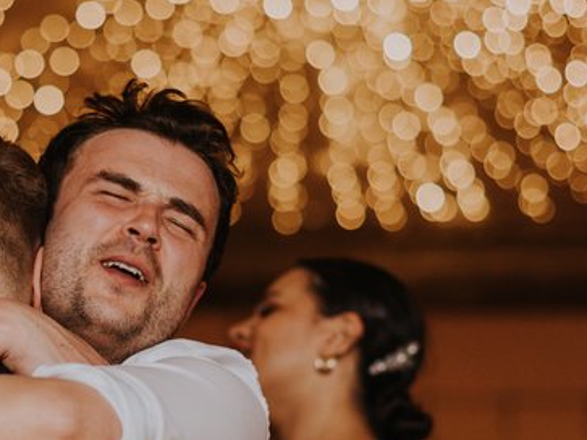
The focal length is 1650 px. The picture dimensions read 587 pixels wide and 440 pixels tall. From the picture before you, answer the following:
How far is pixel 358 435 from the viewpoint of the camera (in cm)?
269

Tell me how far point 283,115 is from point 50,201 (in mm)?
5124

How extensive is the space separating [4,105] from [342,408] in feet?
12.1

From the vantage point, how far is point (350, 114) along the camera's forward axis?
6.90 metres

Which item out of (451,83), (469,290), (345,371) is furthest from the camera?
(469,290)

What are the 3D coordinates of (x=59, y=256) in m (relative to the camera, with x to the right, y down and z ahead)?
(-0.27, 0.04, 1.86)

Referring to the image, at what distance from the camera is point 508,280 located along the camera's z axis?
856cm

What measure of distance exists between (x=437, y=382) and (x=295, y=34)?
3126 millimetres

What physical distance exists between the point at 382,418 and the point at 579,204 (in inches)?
219

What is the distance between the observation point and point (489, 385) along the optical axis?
8.88 m

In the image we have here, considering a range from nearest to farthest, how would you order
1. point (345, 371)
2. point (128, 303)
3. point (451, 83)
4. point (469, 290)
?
1. point (128, 303)
2. point (345, 371)
3. point (451, 83)
4. point (469, 290)

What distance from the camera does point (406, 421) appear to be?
108 inches

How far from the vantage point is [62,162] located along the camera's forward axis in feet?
6.54

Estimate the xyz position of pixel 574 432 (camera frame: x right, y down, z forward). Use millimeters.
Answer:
(1463, 1113, 8788)

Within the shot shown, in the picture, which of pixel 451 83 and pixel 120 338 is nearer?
pixel 120 338

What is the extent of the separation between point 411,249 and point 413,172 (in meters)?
1.09

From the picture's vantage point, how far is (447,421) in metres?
8.91

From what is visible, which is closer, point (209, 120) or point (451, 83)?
point (209, 120)

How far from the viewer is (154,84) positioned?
6.42 m

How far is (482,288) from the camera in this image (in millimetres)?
8560

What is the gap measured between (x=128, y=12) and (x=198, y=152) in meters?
3.88

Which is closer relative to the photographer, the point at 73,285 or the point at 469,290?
the point at 73,285

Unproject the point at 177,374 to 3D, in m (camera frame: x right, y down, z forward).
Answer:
(-0.11, 0.14, 1.52)
